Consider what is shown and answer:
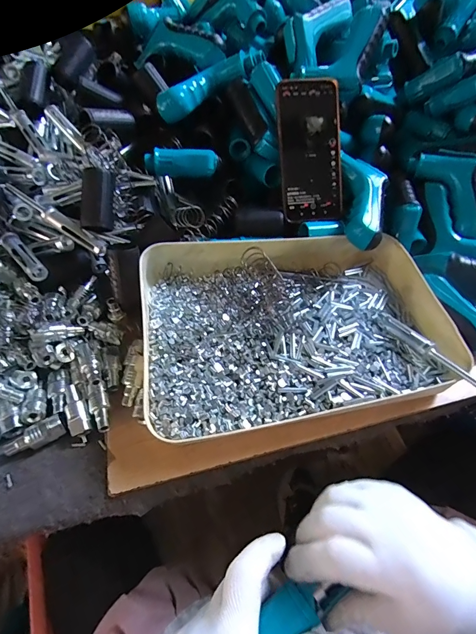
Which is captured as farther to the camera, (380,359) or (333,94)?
(333,94)

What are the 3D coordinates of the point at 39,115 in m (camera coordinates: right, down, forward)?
(-0.259, -0.263, 0.451)

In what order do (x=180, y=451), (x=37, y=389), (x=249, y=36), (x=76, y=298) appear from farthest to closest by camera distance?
(x=249, y=36) → (x=76, y=298) → (x=37, y=389) → (x=180, y=451)

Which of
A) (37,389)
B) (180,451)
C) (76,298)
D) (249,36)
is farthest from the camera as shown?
(249,36)

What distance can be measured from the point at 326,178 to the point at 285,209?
0.065m

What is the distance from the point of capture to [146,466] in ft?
1.050

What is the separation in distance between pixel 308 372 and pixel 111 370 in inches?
8.14

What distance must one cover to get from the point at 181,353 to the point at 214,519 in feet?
1.905

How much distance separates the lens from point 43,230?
1.327ft

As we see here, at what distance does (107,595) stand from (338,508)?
0.310m

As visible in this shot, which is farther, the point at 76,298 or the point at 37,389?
the point at 76,298

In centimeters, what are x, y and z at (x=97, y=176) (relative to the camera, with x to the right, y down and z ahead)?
(-14.7, -14.7, 36.2)

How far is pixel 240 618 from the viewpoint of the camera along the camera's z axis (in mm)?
204

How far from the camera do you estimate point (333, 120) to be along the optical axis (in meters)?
0.423

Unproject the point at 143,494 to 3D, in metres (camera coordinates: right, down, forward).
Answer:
(-0.084, 0.159, 0.309)

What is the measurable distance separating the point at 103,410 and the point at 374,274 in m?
0.372

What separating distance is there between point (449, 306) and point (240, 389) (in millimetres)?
273

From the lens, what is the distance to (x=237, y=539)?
0.756 metres

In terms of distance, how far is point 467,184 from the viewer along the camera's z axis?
0.453 metres

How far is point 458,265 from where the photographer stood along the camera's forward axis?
416mm

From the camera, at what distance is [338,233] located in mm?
444

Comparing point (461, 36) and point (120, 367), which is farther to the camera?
point (461, 36)

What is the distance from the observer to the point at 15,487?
31.2cm
